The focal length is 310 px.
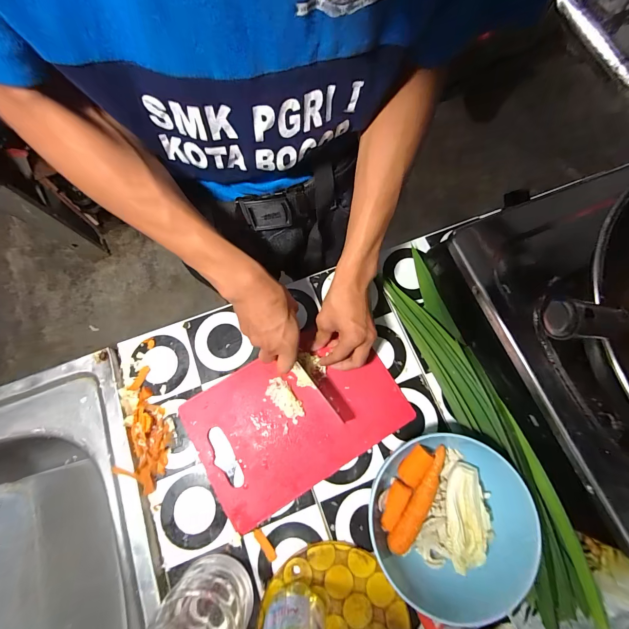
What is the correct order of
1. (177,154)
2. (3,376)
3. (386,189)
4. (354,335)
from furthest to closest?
(3,376) → (354,335) → (386,189) → (177,154)

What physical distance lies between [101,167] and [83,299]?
4.269 feet

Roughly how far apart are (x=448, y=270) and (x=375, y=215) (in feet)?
0.545

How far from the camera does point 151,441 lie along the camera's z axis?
40.5 cm

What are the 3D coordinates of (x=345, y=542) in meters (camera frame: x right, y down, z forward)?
(0.038, 0.279, 0.377)

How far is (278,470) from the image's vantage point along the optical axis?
0.399 metres

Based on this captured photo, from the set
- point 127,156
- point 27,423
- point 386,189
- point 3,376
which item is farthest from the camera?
point 3,376

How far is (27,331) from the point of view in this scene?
4.026ft

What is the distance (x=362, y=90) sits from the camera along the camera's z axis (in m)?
0.275

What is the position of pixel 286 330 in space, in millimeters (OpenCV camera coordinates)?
(-32, 19, 361)

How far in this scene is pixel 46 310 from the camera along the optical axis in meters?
1.264

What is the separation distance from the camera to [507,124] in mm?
1551

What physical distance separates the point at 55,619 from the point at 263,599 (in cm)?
22.6

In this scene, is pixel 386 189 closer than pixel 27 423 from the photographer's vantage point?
Yes

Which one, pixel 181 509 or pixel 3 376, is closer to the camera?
pixel 181 509

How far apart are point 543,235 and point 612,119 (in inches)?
64.20

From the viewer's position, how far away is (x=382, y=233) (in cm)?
36.1

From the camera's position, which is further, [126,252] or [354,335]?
[126,252]

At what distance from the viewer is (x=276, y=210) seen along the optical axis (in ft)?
1.231

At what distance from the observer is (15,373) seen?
45.00 inches

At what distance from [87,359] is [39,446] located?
0.568 feet

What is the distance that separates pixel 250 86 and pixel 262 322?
217 mm

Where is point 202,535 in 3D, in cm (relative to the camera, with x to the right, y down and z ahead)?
(-13.9, 27.4, 38.2)
